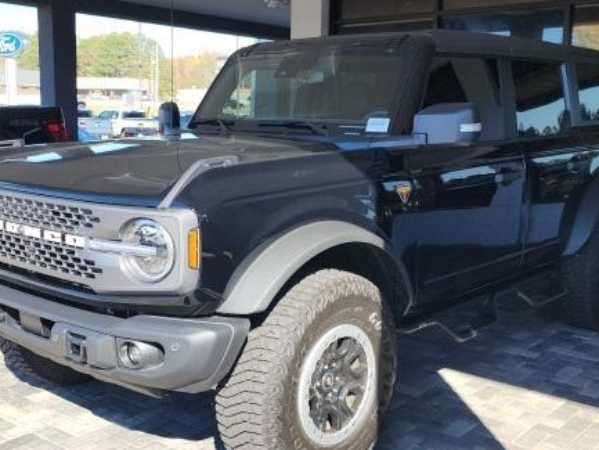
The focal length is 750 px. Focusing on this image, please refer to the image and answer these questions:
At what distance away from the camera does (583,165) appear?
484cm

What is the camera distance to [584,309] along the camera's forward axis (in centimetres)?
504

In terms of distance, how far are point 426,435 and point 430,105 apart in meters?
1.59

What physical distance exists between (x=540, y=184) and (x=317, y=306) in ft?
6.83

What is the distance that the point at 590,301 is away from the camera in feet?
16.4

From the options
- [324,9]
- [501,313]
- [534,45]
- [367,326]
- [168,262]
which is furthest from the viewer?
[324,9]

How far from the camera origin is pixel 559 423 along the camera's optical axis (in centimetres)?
371

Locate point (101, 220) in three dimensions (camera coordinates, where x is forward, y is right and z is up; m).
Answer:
(2.74, -0.71, 0.02)

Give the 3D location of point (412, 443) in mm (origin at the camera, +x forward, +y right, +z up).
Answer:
(3443, 519, -1000)

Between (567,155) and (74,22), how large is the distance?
38.1 feet

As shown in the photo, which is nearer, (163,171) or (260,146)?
(163,171)

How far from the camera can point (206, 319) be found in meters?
2.72

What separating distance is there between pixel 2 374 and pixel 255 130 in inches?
78.4

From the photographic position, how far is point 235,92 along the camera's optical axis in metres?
4.41

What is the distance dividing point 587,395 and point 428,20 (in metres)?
5.85

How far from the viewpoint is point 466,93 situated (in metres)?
3.97

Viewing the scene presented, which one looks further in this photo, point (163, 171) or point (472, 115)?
point (472, 115)

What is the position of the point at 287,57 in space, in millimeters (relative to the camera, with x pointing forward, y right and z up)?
(4257, -70, 943)

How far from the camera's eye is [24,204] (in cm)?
308

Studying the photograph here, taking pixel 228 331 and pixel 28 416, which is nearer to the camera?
pixel 228 331

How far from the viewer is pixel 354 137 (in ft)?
11.8

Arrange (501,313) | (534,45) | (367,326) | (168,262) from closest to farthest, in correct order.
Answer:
1. (168,262)
2. (367,326)
3. (534,45)
4. (501,313)

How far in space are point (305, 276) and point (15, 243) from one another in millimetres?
1216
